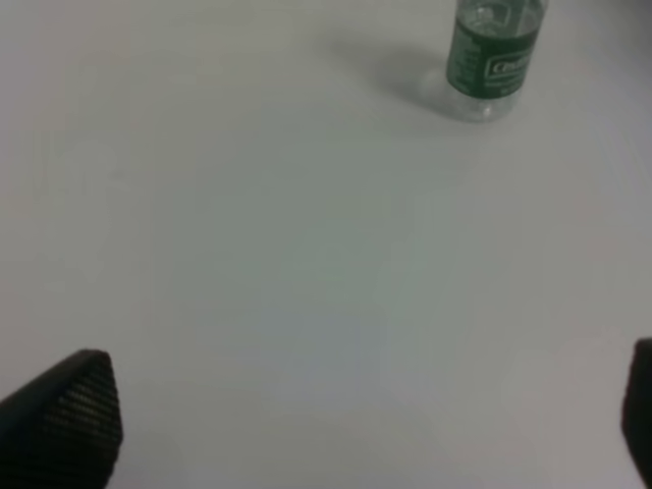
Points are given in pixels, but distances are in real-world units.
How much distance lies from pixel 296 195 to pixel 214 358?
0.438ft

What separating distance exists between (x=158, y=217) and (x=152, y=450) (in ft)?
0.53

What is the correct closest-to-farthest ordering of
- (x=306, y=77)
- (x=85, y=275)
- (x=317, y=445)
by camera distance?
(x=317, y=445)
(x=85, y=275)
(x=306, y=77)

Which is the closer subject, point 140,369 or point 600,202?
point 140,369

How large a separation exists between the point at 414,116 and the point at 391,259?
14.1 centimetres

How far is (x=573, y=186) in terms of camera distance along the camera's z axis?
0.44 meters

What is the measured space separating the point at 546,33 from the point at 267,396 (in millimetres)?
415

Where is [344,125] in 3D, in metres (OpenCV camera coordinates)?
(0.010, -0.094, 0.473)

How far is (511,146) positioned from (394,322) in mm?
181

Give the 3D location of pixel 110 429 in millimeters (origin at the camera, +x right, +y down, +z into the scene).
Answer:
(-43, 35, 122)

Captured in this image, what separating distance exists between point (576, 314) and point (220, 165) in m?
0.26

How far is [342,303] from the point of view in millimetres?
374

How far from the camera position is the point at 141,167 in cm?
44.4

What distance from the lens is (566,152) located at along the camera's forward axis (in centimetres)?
45.8

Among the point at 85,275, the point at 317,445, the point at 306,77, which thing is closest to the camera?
the point at 317,445

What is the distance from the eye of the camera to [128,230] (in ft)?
1.34

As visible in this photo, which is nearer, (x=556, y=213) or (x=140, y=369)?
(x=140, y=369)

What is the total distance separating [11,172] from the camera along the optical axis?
1.442 feet

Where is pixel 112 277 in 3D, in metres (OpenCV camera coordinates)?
(-0.135, 0.018, 0.384)

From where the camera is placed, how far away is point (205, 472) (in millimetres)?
310

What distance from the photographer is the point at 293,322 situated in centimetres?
36.5

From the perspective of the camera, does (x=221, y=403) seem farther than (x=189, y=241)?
No

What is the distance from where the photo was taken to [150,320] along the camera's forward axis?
1.196 ft
